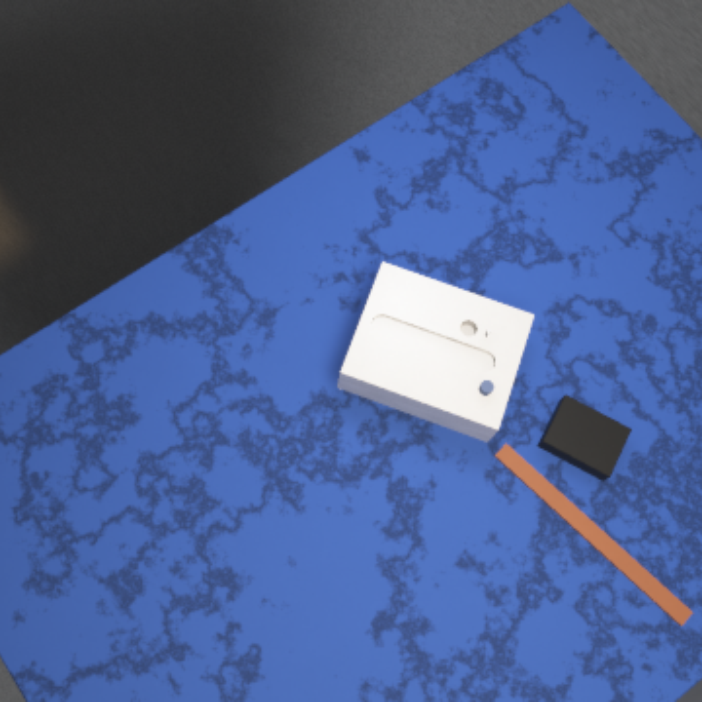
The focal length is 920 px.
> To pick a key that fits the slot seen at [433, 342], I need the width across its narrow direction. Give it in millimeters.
26
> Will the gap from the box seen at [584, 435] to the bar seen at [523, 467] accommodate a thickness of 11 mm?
Yes
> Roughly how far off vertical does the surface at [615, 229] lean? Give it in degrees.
90
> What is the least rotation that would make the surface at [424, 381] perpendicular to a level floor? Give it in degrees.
90
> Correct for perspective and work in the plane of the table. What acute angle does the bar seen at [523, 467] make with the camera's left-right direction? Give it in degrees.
44
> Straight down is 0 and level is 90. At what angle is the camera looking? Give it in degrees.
20
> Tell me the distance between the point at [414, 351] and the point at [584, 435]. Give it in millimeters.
216
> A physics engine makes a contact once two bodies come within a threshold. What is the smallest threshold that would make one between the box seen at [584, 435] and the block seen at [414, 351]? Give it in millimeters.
55
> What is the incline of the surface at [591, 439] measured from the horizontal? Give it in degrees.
0
